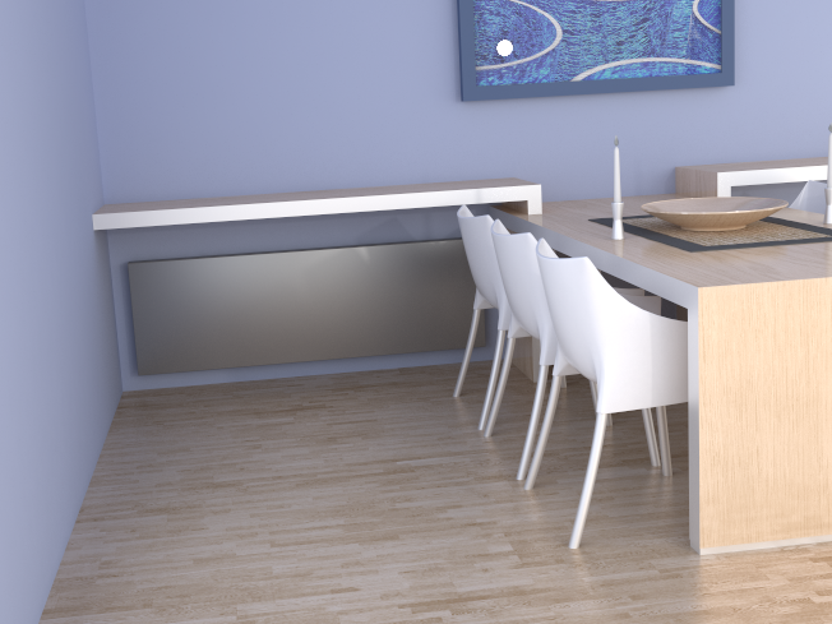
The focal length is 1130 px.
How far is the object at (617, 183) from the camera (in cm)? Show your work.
Endpoints: (618, 138), (618, 240)
Physical span ≈ 34.2 cm
Span in the image = 240 − 138 = 102 px
Distance from the camera = focal length × physical span ÷ span in the image = 1130 × 34.2 ÷ 102 = 378.9 cm
